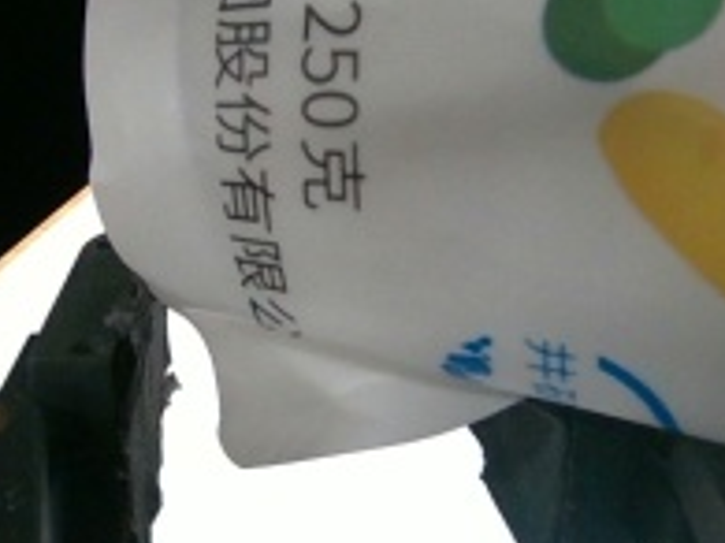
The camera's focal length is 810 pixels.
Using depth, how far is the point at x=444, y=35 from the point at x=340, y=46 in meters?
0.009 metres

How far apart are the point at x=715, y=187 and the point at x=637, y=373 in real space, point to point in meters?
0.017 metres

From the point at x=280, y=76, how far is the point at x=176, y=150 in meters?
0.014 metres

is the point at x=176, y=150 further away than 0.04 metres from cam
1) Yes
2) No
1

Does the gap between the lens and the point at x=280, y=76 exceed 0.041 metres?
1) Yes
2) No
1

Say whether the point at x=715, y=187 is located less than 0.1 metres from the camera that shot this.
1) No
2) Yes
2

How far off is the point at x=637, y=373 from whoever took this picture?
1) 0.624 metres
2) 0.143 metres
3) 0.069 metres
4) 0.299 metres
3

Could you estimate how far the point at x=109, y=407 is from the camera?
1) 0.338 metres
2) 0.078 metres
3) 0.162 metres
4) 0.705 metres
2

